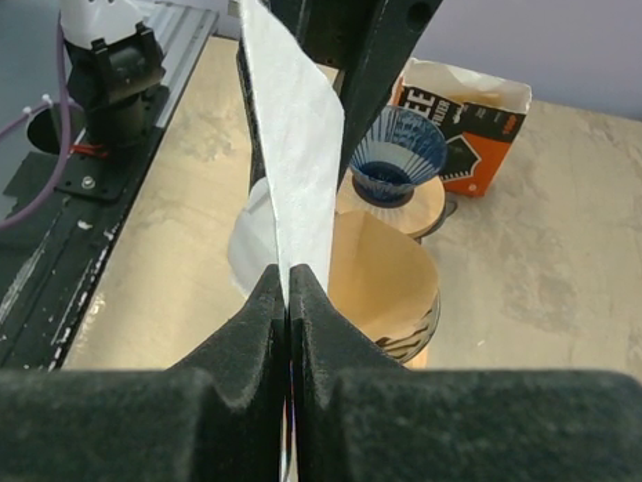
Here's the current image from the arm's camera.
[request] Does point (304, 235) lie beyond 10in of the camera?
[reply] no
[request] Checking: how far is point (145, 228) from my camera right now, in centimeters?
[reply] 56.1cm
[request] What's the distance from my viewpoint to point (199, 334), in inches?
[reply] 19.7in
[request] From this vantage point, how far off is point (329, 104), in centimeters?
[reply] 15.4cm
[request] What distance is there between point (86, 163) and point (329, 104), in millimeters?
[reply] 505mm
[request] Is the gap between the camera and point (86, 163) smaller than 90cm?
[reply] yes
